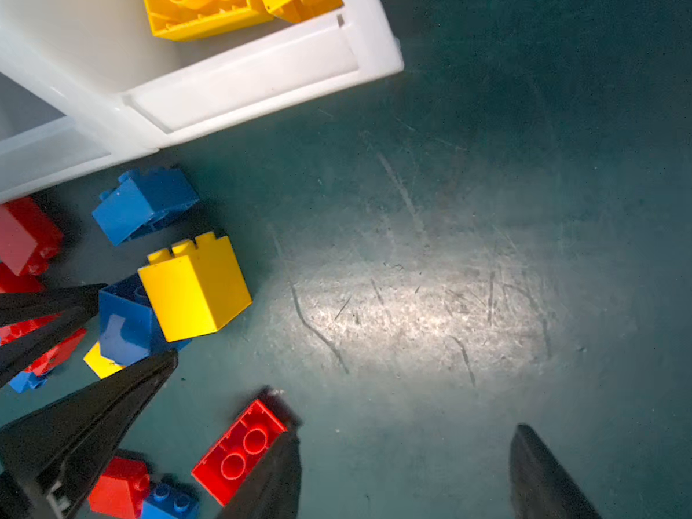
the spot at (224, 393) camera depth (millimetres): 260
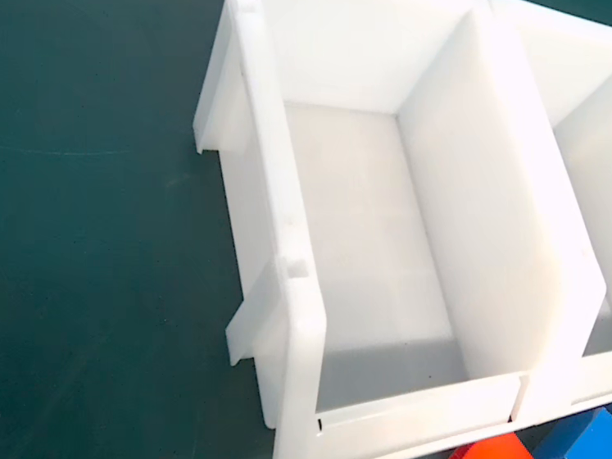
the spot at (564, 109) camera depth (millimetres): 327
